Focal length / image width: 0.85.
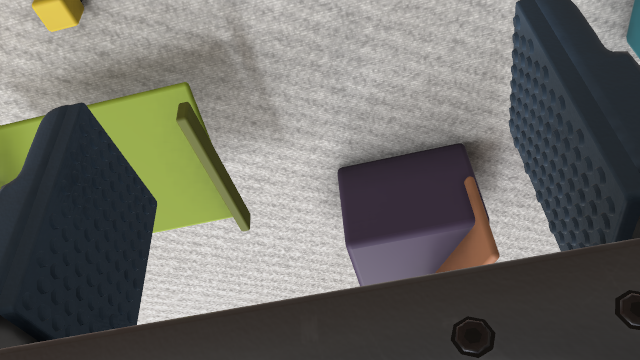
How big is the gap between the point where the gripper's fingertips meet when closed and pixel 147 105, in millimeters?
298

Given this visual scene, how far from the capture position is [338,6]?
42.1 cm

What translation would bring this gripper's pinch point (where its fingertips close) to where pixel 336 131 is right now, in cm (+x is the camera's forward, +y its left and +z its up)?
(39.0, -1.8, 3.1)

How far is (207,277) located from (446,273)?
2.170 feet

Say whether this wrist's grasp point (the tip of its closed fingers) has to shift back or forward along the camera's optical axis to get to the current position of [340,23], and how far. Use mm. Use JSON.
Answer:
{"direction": "forward", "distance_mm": 302}

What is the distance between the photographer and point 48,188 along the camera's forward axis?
10.5 centimetres

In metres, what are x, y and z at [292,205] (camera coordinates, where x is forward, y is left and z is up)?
(0.600, 0.030, -0.028)

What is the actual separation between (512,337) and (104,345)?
0.051 metres

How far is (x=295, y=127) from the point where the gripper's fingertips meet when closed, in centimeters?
38.5

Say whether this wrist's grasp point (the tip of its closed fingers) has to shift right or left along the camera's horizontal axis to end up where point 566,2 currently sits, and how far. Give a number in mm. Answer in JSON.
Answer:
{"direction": "right", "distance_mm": 50}

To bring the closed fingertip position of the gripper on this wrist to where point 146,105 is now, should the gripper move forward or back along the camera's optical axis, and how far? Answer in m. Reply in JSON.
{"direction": "forward", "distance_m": 0.268}

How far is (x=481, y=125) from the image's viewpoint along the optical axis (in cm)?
52.7

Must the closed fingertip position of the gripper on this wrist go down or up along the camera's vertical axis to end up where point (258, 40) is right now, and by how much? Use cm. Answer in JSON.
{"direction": "up", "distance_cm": 9.7}

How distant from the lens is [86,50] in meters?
0.436

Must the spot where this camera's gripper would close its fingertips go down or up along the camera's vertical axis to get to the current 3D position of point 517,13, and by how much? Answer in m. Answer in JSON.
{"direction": "up", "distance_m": 0.018}

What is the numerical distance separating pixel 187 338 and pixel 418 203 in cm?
44.7

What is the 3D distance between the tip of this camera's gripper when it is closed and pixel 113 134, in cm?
32.0

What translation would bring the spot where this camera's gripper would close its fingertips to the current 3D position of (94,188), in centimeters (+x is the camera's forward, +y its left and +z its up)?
(-1.1, 4.7, -1.7)

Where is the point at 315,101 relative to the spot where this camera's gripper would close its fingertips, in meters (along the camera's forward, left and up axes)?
(0.361, 0.001, 0.055)

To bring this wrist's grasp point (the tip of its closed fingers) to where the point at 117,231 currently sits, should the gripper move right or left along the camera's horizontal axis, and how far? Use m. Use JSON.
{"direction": "left", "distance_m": 0.044}
